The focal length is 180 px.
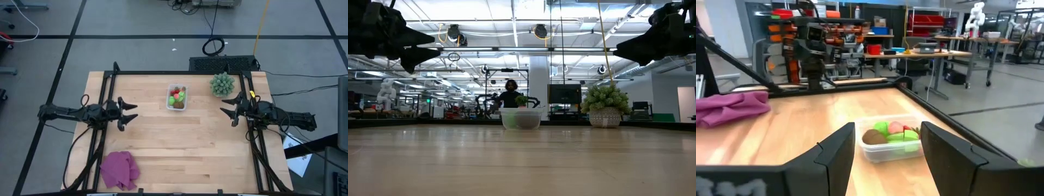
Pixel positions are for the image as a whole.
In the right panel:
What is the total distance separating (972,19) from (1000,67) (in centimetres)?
312.7

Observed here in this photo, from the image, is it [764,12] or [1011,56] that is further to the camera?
[1011,56]

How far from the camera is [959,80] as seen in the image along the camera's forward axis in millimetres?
3747

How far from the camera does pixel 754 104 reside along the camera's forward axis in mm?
529

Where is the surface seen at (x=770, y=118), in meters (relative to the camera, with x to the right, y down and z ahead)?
(-0.305, 0.061, 0.532)

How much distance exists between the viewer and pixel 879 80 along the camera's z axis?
0.867 metres

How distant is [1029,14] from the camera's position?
16.754 feet

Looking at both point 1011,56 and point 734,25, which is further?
point 1011,56

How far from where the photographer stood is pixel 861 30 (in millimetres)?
2295

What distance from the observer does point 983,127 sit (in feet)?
7.003

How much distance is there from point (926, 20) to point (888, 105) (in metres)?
5.156

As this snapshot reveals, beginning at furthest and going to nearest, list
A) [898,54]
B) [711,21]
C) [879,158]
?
[711,21] > [898,54] > [879,158]

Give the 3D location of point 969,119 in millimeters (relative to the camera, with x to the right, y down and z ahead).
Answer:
(1322, 274, 2339)

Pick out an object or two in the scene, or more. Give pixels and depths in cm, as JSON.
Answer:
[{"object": "produce", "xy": [893, 137], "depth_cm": 37.4}]

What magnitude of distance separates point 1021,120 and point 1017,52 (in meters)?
4.712

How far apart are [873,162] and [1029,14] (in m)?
7.143

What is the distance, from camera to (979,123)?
2232mm

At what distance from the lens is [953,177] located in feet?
0.231
